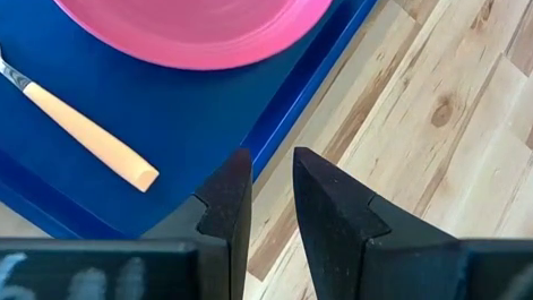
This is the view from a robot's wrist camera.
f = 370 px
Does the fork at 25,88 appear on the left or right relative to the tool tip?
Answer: left
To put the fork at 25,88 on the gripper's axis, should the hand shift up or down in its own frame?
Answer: down
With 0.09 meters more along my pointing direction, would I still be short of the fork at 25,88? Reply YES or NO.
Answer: YES
